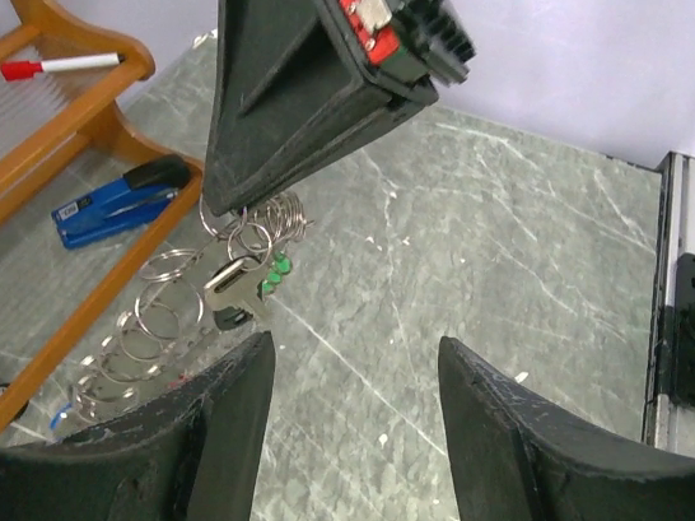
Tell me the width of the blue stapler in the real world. 5.3cm
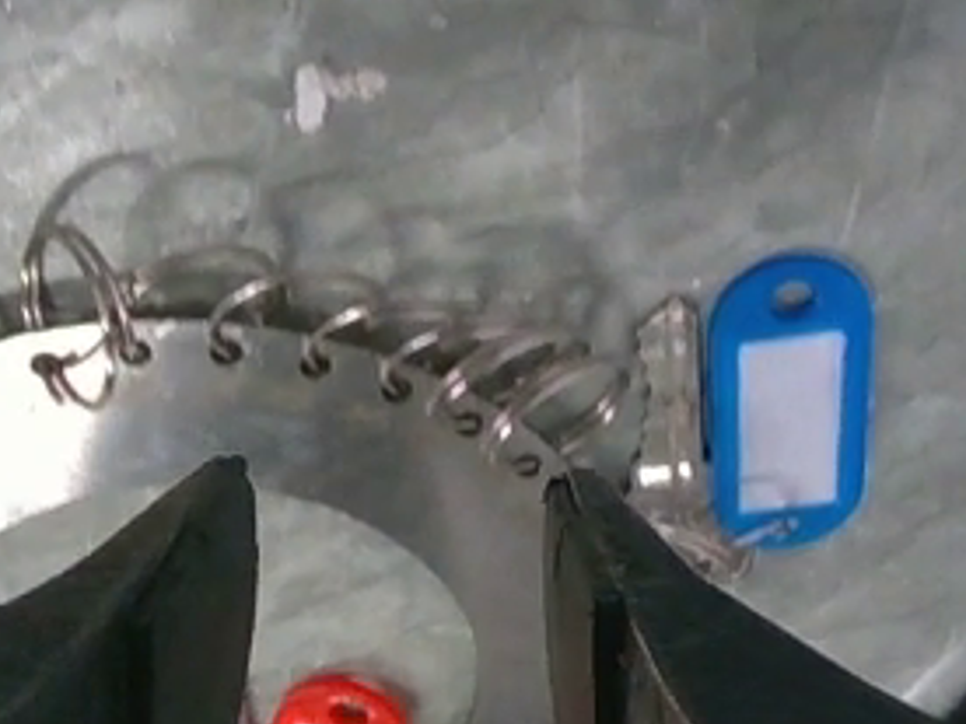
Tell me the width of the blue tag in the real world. 2.3cm
